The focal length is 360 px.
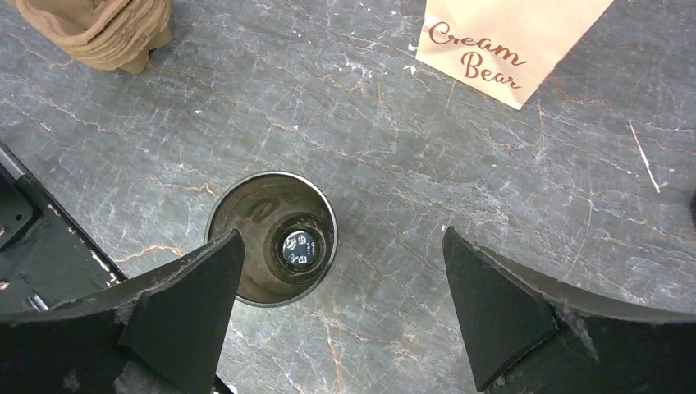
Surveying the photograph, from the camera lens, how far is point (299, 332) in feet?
1.001

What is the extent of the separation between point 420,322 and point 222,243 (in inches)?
8.69

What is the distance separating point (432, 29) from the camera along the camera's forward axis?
30.1 centimetres

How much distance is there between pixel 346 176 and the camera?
13.08 inches

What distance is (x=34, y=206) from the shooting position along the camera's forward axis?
0.352 meters

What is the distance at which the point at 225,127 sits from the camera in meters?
0.356

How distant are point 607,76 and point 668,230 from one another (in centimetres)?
14.8

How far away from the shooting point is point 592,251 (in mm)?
298

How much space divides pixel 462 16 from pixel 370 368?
29.2cm

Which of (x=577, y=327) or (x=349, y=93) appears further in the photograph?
(x=349, y=93)

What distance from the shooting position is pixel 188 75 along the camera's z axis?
37.4 centimetres

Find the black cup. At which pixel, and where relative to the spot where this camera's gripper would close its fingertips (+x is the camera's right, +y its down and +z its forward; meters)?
(272, 238), offset (-0.061, 0.017, 0.152)

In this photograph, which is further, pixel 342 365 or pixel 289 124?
pixel 289 124

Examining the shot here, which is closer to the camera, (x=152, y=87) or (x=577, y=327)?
(x=577, y=327)

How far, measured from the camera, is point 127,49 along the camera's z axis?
325 mm

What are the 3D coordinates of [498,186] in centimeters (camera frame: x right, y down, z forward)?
(13.7, -1.0, 31.7)

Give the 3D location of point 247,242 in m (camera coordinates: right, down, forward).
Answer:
(-0.075, 0.034, 0.268)

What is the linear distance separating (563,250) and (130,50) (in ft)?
1.413
